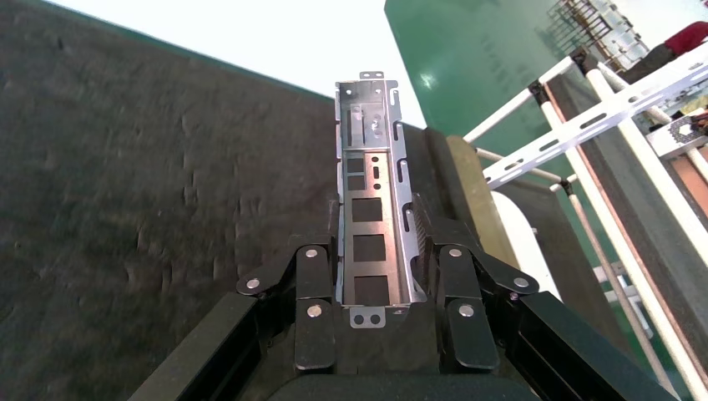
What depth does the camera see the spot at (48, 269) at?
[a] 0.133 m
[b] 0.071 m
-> a
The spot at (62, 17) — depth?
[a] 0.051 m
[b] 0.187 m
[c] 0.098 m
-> b
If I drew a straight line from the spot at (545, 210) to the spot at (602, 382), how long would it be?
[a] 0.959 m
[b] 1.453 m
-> b
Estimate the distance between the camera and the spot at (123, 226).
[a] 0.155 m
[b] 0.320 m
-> a
